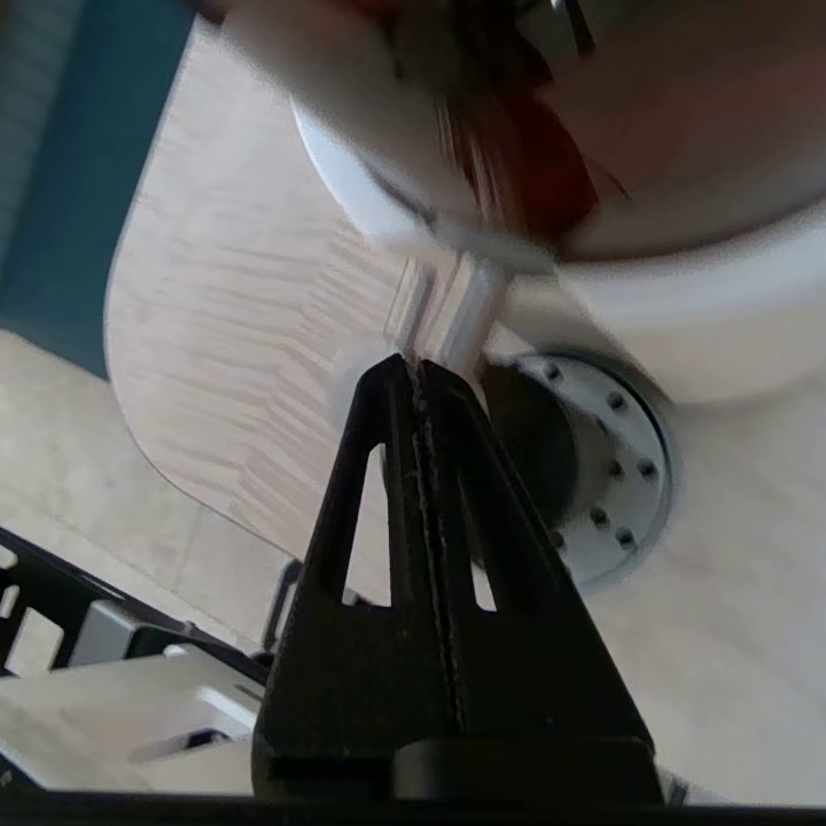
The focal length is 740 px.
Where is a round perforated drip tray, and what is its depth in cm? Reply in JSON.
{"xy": [576, 422], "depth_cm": 35.7}
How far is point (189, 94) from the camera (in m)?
0.57
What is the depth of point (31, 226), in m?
1.17
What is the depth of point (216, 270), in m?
0.55
